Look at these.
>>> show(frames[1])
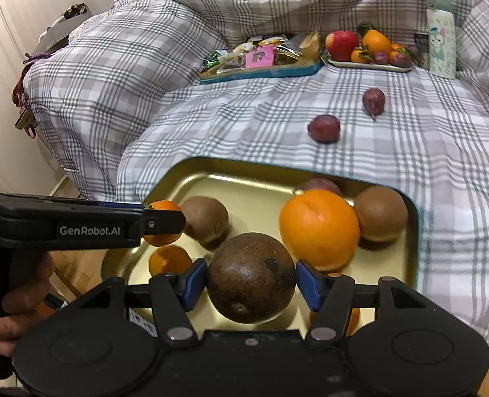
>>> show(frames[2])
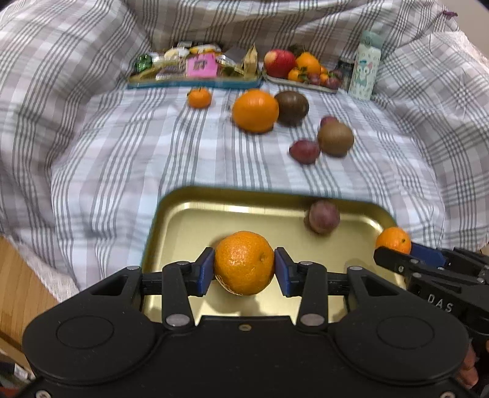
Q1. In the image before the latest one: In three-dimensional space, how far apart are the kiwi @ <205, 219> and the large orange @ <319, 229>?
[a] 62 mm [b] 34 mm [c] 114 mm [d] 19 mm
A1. c

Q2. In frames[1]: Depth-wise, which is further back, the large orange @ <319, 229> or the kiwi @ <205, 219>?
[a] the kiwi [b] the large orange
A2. a

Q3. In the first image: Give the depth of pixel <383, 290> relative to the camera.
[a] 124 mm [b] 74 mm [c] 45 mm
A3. b

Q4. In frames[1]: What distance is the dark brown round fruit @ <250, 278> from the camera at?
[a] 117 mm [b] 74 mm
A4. a

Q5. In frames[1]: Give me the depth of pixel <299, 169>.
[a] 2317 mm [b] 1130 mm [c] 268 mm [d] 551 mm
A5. c

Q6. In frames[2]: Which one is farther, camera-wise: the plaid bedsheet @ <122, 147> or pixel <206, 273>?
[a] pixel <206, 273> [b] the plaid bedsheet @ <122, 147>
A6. b

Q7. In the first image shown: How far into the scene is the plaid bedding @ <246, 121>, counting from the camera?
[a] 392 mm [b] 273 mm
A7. a

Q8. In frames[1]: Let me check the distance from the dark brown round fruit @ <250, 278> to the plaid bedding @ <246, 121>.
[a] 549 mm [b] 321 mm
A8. b

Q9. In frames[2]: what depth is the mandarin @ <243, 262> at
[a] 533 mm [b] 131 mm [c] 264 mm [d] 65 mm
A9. b

